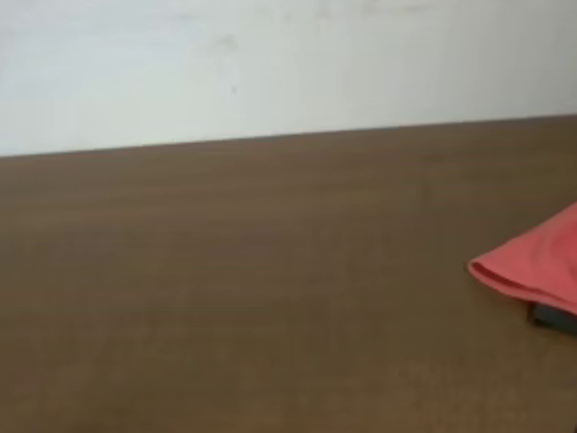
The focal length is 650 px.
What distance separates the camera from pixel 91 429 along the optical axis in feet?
1.159

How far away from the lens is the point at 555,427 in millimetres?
328

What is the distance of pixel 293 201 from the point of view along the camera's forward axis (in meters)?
0.539

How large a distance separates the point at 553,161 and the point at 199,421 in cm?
37.1

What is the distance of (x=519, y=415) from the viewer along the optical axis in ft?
1.102

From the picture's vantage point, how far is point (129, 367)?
1.284 feet

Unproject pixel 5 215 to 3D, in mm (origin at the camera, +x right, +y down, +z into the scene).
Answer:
(-251, -1, 566)

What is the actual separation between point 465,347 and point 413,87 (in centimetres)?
30.7

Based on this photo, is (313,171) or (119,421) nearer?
(119,421)

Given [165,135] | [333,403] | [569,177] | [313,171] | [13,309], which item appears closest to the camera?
[333,403]

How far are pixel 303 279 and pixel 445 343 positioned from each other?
0.108m

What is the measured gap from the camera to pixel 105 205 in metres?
0.563

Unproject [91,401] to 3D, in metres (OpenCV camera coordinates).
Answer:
(-0.114, 0.107, 0.372)

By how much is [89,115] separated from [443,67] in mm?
347

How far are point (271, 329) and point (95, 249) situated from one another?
176mm

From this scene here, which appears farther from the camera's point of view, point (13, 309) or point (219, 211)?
point (219, 211)

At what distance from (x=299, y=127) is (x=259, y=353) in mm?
303

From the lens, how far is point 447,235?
18.72 inches

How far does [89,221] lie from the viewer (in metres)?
0.542

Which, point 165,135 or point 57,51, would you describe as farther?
point 165,135

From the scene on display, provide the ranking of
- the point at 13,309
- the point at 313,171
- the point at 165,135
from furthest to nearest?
the point at 165,135 → the point at 313,171 → the point at 13,309

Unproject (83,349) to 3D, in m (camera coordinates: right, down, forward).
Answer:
(-0.130, 0.084, 0.409)

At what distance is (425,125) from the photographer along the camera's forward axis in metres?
0.635
